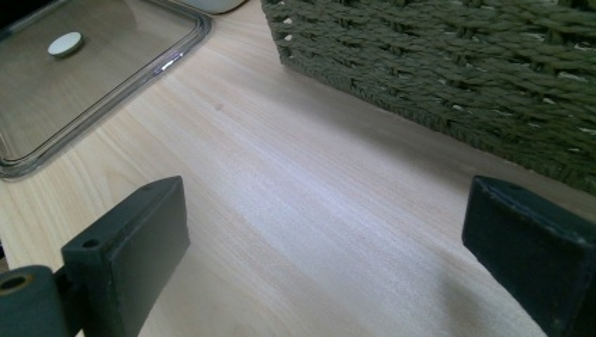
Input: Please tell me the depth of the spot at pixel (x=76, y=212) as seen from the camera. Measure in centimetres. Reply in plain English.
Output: The photo places the spot at pixel (x=76, y=212) at a depth of 18 cm.
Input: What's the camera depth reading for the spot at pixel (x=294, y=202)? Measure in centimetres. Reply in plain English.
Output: The range from the camera to the spot at pixel (x=294, y=202) is 15 cm.
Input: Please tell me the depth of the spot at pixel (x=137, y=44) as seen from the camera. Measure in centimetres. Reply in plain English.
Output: The spot at pixel (x=137, y=44) has a depth from the camera of 28 cm.
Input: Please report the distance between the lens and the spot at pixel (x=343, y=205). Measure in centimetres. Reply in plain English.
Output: In this image, the depth of the spot at pixel (x=343, y=205) is roughly 14 cm.
